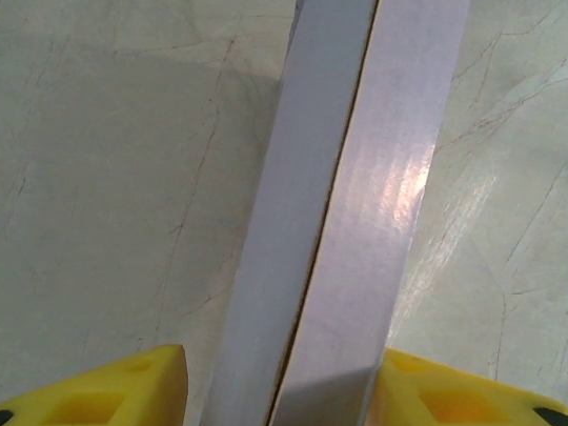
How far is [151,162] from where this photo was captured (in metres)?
0.204

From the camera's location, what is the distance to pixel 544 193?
228 millimetres

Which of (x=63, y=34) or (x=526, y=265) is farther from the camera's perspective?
(x=526, y=265)

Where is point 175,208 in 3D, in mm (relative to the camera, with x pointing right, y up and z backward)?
(-55, 2, -206)

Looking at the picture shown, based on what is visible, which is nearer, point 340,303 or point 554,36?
point 340,303

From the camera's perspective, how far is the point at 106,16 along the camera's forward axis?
199 millimetres

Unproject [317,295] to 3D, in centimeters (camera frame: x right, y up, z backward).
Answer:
(0.5, -1.3, -6.7)

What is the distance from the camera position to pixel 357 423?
0.072 metres

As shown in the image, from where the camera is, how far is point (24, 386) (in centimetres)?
20.0

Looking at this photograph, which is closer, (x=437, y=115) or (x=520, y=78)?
(x=437, y=115)

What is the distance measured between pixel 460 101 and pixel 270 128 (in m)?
0.102

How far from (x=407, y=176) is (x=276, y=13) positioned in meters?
0.166

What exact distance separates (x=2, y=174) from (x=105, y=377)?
0.168 m

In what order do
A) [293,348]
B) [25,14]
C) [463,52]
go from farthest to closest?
[463,52], [25,14], [293,348]

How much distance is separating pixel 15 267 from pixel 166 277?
2.93 inches

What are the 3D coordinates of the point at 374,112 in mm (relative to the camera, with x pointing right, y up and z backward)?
(15, 17, -71)

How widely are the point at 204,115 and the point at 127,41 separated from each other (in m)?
0.052

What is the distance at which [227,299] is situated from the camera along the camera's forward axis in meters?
0.209

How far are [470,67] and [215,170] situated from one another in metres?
0.146

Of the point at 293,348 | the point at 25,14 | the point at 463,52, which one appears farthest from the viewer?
the point at 463,52

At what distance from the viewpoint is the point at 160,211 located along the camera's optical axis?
0.672 feet

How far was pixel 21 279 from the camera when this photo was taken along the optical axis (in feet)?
0.649

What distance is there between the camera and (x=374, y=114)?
0.233ft
